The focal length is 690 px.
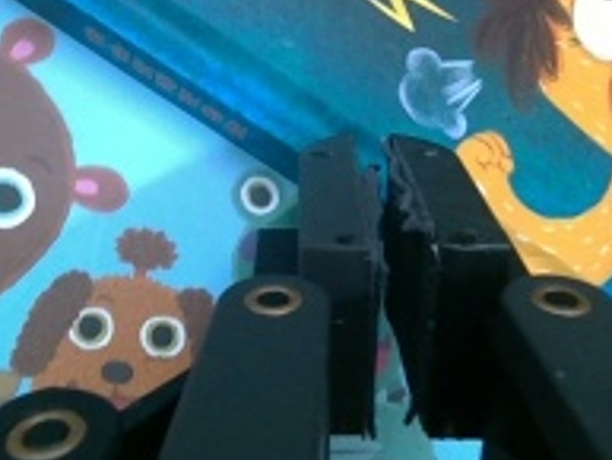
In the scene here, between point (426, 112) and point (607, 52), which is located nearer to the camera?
point (426, 112)

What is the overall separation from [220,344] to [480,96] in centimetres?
6.2

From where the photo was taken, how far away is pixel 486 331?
76 millimetres

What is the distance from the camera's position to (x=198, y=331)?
0.101 meters

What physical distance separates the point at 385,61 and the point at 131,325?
5.3 cm

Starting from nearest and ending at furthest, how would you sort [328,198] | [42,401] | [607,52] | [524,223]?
[42,401], [328,198], [524,223], [607,52]

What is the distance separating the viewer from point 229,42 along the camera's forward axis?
0.095m

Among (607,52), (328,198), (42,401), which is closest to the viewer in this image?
(42,401)

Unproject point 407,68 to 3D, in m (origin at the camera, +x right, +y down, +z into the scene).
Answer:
(0.015, -0.024, 0.102)

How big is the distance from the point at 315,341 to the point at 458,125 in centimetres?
5.1

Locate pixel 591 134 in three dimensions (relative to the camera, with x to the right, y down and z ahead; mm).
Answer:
(48, -16, 114)

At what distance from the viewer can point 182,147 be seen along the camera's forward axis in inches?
4.24

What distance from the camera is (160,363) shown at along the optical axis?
9.8 centimetres

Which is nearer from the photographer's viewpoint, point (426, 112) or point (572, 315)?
point (572, 315)

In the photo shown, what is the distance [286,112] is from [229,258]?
2.5cm

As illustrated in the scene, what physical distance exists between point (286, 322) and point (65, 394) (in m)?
0.021

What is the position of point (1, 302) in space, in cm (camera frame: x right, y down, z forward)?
(-4.1, 1.0, 9.4)

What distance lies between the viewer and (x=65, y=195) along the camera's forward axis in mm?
100

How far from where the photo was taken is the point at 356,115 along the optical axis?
9.8cm

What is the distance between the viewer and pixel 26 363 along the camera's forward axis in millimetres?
93

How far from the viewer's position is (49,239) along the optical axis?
0.320 ft

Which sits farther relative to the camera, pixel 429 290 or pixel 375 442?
pixel 375 442
